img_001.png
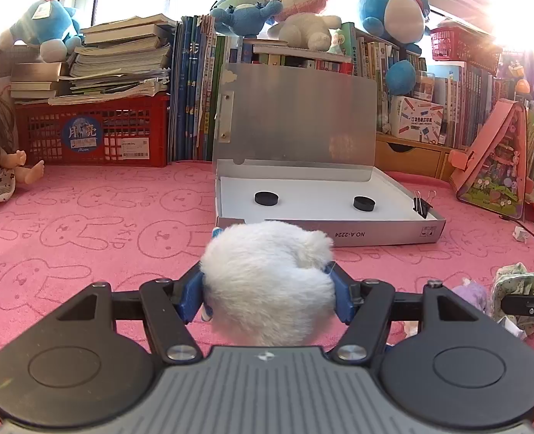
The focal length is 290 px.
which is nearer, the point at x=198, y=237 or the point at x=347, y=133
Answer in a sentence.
Out of the point at x=198, y=237 and the point at x=347, y=133, closest to the camera is the point at x=198, y=237.
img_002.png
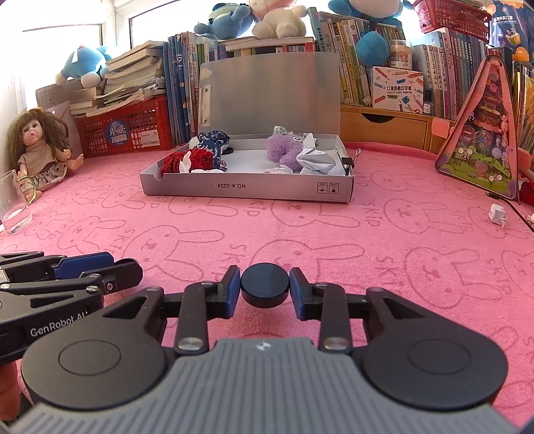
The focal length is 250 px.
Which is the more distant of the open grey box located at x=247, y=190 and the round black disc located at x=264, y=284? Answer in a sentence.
As for the open grey box located at x=247, y=190 and the round black disc located at x=264, y=284, the farther away is the open grey box.
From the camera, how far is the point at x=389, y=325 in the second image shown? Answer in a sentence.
As far as I can tell, the point at x=389, y=325 in the second image shown is 2.4in from the camera.
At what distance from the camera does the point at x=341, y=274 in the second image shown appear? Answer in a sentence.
The point at x=341, y=274 in the second image shown is at a depth of 7.8in.
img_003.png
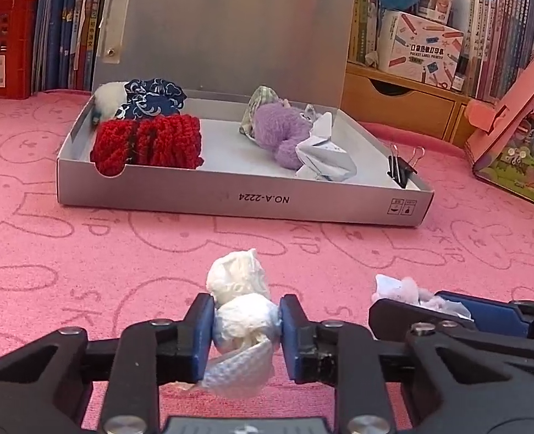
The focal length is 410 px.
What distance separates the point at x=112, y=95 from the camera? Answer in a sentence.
The camera's distance to the point at x=112, y=95 comes out to 14.7in.
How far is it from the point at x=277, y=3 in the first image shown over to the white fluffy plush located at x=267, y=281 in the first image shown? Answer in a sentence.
The point at x=277, y=3 in the first image shown and the white fluffy plush located at x=267, y=281 in the first image shown sit about 22.6in from each other.
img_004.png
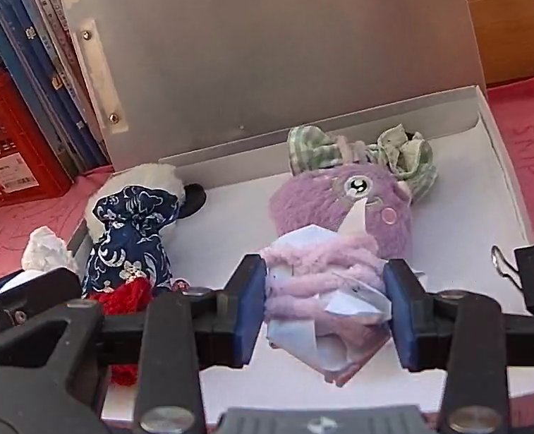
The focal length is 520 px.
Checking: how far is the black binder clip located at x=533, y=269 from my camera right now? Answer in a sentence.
The black binder clip located at x=533, y=269 is at a depth of 7.9in.
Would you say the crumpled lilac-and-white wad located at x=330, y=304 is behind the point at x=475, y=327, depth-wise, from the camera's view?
yes
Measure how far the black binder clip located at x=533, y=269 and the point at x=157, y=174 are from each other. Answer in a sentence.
The 3D distance between the black binder clip located at x=533, y=269 and the point at x=157, y=174 comes to 10.3in.
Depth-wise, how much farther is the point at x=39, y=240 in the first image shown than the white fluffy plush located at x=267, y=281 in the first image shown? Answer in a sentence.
The camera's distance to the point at x=39, y=240 in the first image shown is greater than its distance to the white fluffy plush located at x=267, y=281 in the first image shown by 5.5in.
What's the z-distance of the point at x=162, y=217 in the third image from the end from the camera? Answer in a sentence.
The point at x=162, y=217 in the third image from the end is at a depth of 11.5in.
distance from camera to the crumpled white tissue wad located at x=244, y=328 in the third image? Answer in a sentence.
Looking through the camera, the crumpled white tissue wad located at x=244, y=328 in the third image is about 5.1in away.
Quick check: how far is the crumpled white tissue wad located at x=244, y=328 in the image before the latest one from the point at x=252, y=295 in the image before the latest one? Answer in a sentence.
A straight line from the crumpled white tissue wad located at x=244, y=328 in the image before the latest one to the point at x=252, y=295 in the image before the latest one would be 0.6in long.
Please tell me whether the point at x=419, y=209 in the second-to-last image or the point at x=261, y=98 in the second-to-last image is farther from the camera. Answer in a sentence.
As for the point at x=419, y=209 in the second-to-last image and the point at x=261, y=98 in the second-to-last image, the farther away is the point at x=261, y=98 in the second-to-last image.
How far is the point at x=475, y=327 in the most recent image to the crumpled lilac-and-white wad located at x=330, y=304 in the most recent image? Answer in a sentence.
The 3D distance between the point at x=475, y=327 in the most recent image and the crumpled lilac-and-white wad located at x=330, y=304 in the most recent image comes to 1.9in.
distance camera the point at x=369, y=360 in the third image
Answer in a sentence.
The z-distance from the camera to the point at x=369, y=360 in the third image is 3.4in.
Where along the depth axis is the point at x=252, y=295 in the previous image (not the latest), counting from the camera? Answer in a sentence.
The distance between the lens and the point at x=252, y=295 in the previous image (not the latest) is 5.6in.
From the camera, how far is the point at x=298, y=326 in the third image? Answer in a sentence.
The point at x=298, y=326 in the third image appears at a camera distance of 4.5in.
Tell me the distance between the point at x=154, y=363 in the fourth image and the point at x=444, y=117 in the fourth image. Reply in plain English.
Straight-line distance, the point at x=154, y=363 in the fourth image to the point at x=444, y=117 in the fourth image: 12.0in.
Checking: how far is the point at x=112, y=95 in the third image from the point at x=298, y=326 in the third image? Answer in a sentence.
The vector from the point at x=112, y=95 in the third image to the point at x=298, y=326 in the third image has a length of 13.4in.
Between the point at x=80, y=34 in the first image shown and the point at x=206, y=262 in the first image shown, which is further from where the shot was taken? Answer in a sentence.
Comparing the point at x=80, y=34 in the first image shown and the point at x=206, y=262 in the first image shown, the more distant object is the point at x=80, y=34 in the first image shown.
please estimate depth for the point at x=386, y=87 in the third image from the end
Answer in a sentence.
The z-distance from the camera to the point at x=386, y=87 in the third image from the end is 17.2in.
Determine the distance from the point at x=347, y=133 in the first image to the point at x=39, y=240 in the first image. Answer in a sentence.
Measured point to point, the point at x=347, y=133 in the first image and the point at x=39, y=240 in the first image are 21.2in apart.
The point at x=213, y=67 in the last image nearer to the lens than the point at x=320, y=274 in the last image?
no
